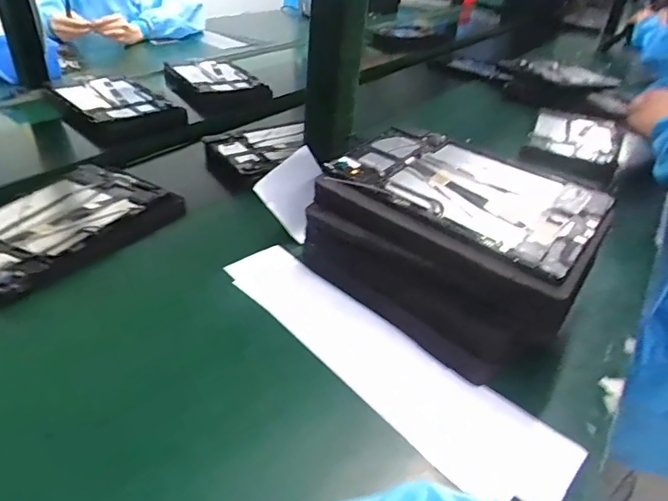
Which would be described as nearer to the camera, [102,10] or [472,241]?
[472,241]

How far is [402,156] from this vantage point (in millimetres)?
504

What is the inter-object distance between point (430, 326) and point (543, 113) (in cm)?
74.2

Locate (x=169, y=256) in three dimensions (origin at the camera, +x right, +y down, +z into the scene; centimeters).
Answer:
(-18.9, 0.7, 55.0)

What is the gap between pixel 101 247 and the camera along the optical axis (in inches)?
21.36

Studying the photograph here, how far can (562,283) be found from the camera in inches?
14.73

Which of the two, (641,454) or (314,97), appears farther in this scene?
(641,454)

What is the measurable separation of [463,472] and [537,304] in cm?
18.4

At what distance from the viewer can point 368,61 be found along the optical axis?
1905mm

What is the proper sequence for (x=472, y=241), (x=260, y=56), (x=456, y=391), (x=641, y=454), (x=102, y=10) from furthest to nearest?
1. (x=102, y=10)
2. (x=260, y=56)
3. (x=641, y=454)
4. (x=456, y=391)
5. (x=472, y=241)

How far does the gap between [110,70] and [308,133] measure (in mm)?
1091

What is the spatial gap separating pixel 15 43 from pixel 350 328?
0.826m

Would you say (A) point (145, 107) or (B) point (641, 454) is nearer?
(A) point (145, 107)

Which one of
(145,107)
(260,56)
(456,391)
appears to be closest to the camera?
(456,391)

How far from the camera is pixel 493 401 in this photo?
419mm

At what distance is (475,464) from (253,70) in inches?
38.65

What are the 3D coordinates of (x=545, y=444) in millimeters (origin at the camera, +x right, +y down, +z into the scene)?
(176, 162, 400)

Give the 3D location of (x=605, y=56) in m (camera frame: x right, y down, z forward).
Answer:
(1.097, -0.787, 1.947)

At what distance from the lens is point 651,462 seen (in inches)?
37.18

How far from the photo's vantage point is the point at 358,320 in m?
0.495

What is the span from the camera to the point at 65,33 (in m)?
1.144

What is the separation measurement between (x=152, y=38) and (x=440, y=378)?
124.8 cm

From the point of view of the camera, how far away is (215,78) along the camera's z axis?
1016 mm
